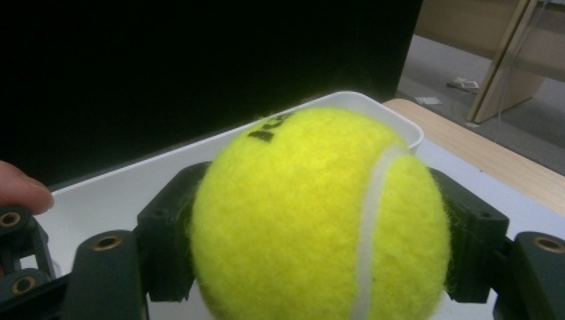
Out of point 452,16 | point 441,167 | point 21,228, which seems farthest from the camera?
point 452,16

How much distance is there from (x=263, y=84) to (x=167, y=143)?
456 millimetres

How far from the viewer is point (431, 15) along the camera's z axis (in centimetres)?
155.2

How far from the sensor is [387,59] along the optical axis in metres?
1.266

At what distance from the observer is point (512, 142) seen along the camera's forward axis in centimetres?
142.2

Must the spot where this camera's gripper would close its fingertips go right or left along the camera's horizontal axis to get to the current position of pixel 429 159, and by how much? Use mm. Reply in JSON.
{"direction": "right", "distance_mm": 170}

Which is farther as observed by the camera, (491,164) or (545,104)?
(545,104)

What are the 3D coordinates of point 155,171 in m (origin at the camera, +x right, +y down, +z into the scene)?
(-0.095, 0.009, 0.217)

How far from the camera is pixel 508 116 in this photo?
62.35 inches

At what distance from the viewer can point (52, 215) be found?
0.191m

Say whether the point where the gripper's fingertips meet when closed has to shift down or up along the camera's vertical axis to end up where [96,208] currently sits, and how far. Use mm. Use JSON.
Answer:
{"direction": "down", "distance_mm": 28}

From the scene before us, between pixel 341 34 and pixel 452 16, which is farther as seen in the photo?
pixel 452 16

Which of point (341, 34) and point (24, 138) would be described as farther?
point (341, 34)

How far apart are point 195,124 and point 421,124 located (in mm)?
910

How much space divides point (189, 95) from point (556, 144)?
1.708 m

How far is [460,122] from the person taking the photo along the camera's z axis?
1557 mm

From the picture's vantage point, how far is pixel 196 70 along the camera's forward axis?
1.013 metres

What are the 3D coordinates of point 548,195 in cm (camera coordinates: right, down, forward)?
(30.2, 4.0, 32.7)

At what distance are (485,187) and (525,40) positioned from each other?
4.530 ft

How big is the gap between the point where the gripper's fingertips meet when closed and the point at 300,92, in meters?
1.293

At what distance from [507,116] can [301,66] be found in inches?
47.87

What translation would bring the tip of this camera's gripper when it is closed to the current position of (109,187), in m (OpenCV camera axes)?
(-0.131, 0.013, 0.092)

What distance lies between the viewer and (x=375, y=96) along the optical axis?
1.417 meters

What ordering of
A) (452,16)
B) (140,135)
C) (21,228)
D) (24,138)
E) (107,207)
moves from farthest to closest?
(452,16), (140,135), (24,138), (107,207), (21,228)

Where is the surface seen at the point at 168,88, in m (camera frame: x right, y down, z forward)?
(-0.393, -0.246, 1.001)

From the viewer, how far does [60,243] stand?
19.5cm

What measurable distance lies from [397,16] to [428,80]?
0.970m
